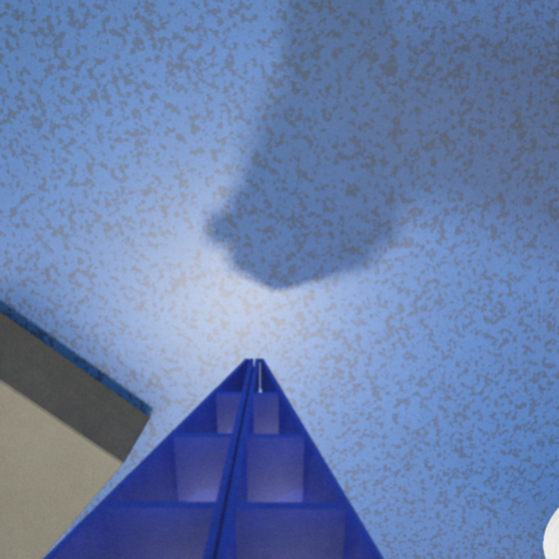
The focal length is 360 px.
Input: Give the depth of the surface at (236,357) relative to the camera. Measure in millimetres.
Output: 227 mm
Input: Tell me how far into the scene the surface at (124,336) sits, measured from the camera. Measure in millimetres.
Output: 223 mm
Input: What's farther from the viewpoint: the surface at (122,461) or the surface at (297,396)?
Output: the surface at (297,396)
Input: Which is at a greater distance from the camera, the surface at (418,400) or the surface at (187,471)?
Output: the surface at (418,400)
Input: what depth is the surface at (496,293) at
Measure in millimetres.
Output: 220 mm
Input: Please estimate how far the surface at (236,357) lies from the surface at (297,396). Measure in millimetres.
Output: 47 mm
